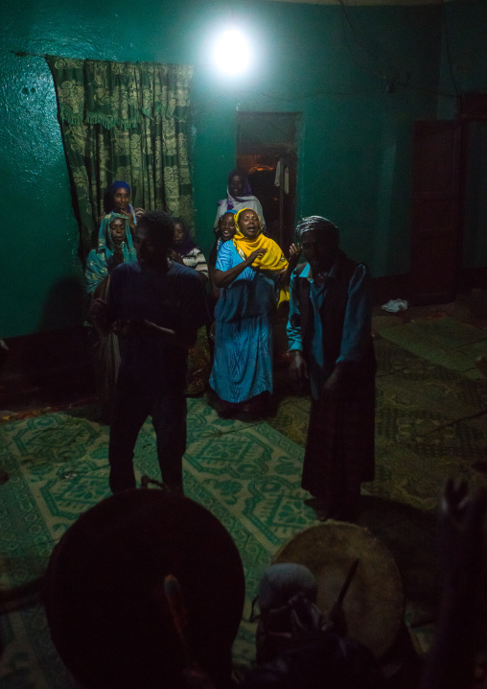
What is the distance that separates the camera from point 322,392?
3734 millimetres

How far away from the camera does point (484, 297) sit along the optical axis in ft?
28.0

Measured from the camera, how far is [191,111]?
6.75 metres

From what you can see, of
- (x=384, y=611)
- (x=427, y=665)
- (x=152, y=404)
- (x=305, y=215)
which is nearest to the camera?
(x=427, y=665)

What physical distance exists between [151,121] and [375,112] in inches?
145

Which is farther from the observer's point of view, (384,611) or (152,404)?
(152,404)

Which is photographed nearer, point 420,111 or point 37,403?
point 37,403

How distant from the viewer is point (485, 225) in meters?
9.59

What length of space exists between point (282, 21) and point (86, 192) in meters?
3.52

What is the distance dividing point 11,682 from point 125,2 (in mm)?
6233

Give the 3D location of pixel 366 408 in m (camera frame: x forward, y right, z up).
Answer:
(3.80, 0.82, -0.42)

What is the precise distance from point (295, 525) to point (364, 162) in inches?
241

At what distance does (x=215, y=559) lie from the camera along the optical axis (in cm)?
237

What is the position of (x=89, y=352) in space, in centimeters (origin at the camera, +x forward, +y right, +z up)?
(650, -174, -9)

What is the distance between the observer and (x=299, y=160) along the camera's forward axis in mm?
7918

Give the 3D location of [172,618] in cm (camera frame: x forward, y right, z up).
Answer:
(219, -27, -104)

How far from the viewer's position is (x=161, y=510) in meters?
2.30

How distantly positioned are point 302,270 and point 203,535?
212 centimetres

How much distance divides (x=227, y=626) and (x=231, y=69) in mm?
6420

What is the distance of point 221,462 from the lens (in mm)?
4859

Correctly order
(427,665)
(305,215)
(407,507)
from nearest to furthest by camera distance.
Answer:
(427,665) → (407,507) → (305,215)

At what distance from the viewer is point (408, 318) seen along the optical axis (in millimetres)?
8758

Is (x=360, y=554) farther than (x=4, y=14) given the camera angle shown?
No
